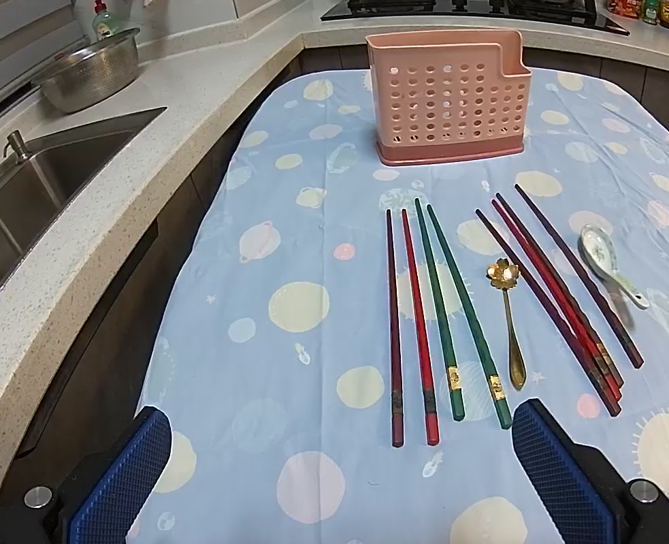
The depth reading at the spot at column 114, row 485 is 7.3cm.
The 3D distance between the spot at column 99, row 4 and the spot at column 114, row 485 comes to 113.3cm.
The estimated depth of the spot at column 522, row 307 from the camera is 31.4cm.
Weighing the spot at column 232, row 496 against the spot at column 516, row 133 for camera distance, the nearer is the spot at column 232, row 496.
